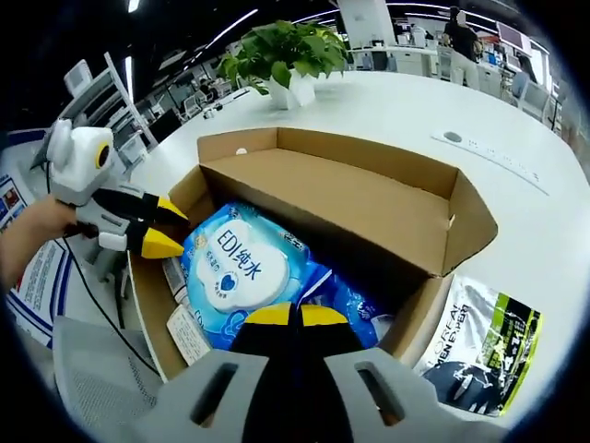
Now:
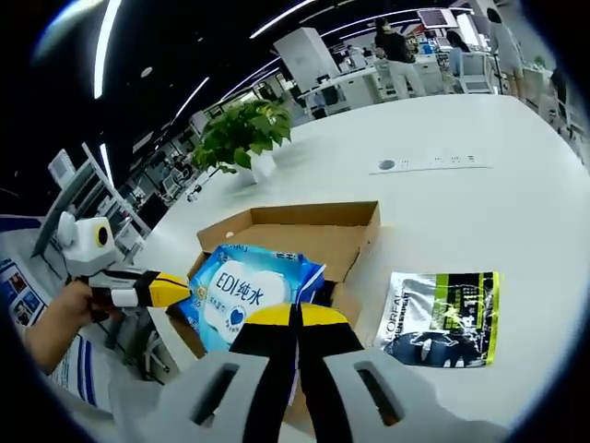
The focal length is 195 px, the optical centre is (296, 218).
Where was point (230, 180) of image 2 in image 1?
[256, 102]
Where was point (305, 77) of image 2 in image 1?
[359, 36]
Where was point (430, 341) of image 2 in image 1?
[471, 377]
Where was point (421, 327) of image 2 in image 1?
[469, 357]
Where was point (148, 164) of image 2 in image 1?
[173, 83]
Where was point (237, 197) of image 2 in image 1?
[261, 118]
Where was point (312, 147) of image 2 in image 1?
[361, 92]
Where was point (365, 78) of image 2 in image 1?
[423, 57]
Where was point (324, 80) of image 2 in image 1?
[378, 44]
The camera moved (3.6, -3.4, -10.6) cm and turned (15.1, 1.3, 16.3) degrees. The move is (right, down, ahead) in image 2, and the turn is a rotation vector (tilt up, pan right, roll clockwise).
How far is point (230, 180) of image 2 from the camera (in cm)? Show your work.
Same point in image 1: (256, 102)
Lens distortion: too large to triangulate
Depth ≈ 94.3 cm
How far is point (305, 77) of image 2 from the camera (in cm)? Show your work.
Same point in image 1: (359, 36)
Lens distortion: too large to triangulate
Depth ≈ 429.5 cm
